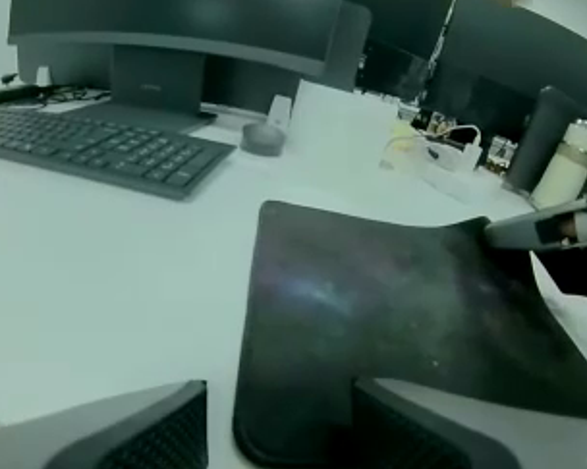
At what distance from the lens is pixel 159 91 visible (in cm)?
42.3

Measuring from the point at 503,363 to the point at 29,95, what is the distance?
78.3 centimetres

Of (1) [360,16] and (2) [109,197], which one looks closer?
(2) [109,197]

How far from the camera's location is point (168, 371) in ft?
0.36

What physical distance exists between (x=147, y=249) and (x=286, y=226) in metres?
0.10

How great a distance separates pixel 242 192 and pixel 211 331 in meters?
0.16

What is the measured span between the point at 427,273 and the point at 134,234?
0.21m

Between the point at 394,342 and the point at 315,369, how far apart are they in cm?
5.0

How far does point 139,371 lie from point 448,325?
17.4cm

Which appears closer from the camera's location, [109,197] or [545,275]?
[109,197]

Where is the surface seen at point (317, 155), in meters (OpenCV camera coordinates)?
(0.033, -0.109, 0.393)

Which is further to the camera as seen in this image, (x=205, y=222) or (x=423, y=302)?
(x=205, y=222)

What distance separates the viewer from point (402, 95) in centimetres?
81.8

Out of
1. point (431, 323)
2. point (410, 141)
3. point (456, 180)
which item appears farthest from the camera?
point (410, 141)

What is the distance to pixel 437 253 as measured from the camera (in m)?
0.24

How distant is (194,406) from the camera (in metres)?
0.09

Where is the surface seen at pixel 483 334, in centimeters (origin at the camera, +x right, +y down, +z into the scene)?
(12.5, 6.5, 16.6)

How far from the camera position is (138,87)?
421 millimetres

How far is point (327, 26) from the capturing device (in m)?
0.30

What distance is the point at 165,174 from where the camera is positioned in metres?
0.23

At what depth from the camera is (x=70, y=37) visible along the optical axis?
0.32 metres

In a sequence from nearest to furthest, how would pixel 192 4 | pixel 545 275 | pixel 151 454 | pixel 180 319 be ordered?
pixel 151 454
pixel 180 319
pixel 545 275
pixel 192 4

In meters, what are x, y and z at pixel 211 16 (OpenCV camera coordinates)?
(-0.100, -0.273, 0.306)
